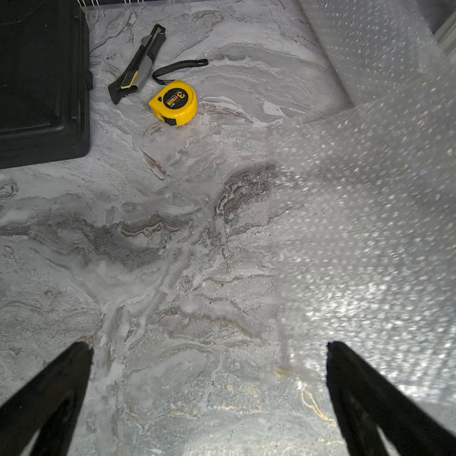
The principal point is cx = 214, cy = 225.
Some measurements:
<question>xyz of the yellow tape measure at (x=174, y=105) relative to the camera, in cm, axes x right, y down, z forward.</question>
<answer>[-5.0, -14.3, 34.9]</answer>
